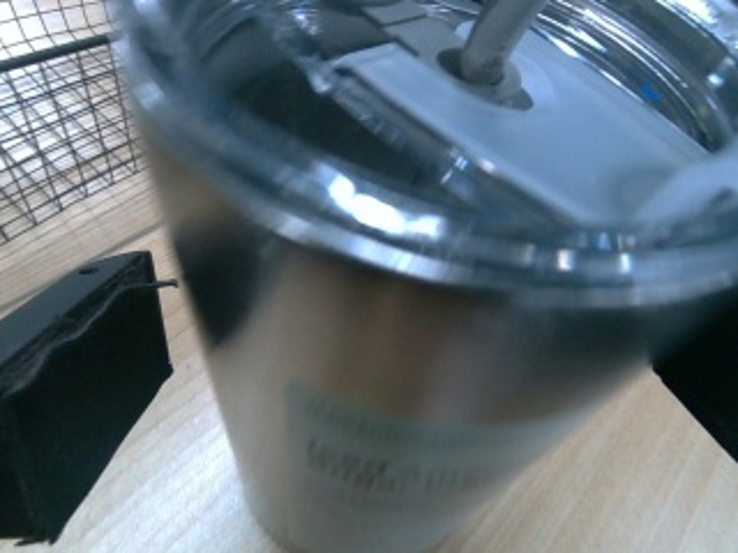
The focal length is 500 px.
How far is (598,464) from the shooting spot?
7.77 inches

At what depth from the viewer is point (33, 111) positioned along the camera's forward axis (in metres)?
0.288

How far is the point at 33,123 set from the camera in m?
0.282

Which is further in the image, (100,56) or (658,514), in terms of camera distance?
(100,56)

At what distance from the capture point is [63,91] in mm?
301

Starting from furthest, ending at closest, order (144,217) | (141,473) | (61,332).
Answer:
(144,217), (141,473), (61,332)

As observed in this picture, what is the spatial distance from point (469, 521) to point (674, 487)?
0.282ft

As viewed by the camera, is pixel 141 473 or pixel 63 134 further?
pixel 63 134

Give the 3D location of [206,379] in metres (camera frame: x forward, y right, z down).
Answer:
(0.204, -0.066, 0.042)

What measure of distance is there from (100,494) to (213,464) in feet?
0.125

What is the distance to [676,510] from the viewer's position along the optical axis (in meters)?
0.189

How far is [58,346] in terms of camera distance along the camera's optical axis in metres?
0.065

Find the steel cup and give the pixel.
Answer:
(432, 286)

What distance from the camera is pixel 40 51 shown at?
0.241m

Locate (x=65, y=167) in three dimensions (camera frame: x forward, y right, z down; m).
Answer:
(0.266, -0.160, -0.058)

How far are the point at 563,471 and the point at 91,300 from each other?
184 mm

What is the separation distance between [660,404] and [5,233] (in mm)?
308

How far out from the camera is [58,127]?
28.3cm
